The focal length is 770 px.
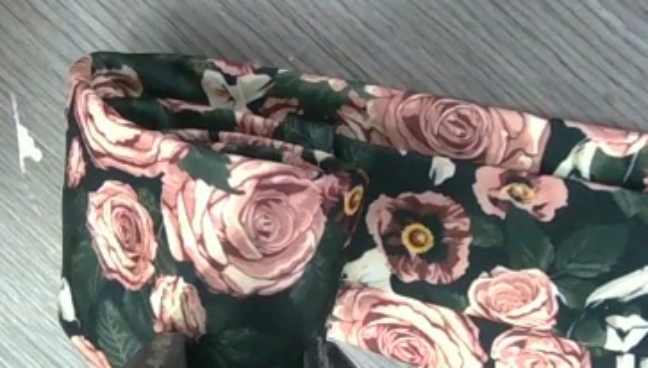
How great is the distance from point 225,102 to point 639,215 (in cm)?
9.1

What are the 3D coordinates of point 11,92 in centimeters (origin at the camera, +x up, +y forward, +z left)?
(2.6, 21.1, 8.7)

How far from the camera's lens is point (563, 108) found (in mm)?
162

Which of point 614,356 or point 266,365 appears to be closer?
point 266,365

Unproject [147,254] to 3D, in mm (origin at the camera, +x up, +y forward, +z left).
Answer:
(-13, 142, 33)

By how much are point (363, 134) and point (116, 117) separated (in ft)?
0.19

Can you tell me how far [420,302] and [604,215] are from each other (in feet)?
0.14

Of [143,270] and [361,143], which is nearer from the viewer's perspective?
[143,270]

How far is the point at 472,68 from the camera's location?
0.17 m

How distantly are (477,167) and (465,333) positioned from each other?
0.04 meters

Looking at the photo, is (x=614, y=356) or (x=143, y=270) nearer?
(x=143, y=270)

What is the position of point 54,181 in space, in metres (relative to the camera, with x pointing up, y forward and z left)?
(0.001, 0.217, 0.078)

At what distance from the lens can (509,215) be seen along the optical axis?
0.16m

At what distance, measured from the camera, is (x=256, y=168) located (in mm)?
132

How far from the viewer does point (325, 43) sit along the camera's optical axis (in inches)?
6.87

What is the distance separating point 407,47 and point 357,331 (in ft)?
0.22

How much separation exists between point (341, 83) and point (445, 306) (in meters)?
0.06

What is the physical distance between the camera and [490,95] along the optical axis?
166 mm

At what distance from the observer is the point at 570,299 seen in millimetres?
163

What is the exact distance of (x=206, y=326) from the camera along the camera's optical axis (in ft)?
0.45

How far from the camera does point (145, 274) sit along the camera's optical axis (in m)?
0.14
